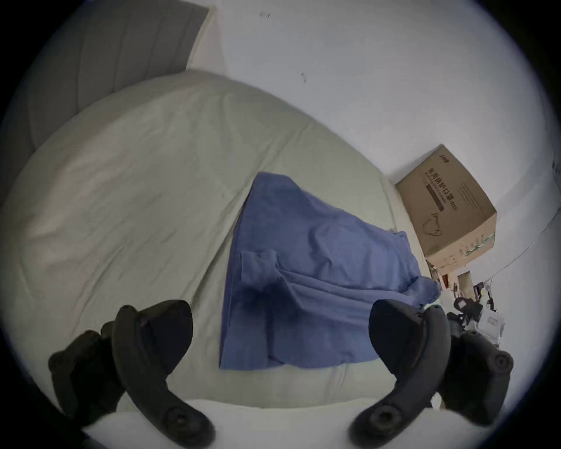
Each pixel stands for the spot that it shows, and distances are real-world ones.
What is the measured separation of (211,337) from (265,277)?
0.315 feet

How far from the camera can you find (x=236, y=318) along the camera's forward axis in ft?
0.533

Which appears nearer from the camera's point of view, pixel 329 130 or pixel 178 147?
pixel 178 147

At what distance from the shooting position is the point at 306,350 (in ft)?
0.570

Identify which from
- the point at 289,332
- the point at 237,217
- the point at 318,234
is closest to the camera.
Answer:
the point at 289,332

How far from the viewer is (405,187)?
931mm

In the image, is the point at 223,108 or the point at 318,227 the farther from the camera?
the point at 223,108

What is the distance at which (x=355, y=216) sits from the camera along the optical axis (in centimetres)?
38.3

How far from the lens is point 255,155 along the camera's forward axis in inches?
12.93

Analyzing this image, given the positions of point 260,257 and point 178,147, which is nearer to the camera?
point 260,257

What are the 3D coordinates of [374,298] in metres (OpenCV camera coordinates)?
(0.176, 0.138, 0.263)

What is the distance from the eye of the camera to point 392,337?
5.4 centimetres

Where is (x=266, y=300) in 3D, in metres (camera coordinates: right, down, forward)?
(-0.018, 0.092, 0.190)

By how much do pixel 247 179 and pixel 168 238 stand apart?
166mm

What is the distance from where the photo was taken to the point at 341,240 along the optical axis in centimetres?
31.6

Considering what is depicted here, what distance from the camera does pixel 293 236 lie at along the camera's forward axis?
26.1 centimetres

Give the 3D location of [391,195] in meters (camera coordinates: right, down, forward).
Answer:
(0.592, -0.157, 0.758)

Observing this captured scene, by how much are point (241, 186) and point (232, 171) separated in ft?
0.113

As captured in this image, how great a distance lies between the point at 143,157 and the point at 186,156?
0.250ft

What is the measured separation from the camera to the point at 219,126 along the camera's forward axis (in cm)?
32.5

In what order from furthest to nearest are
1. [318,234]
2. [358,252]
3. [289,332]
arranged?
[358,252]
[318,234]
[289,332]

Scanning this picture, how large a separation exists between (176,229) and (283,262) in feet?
0.487

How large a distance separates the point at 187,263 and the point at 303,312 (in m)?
0.156
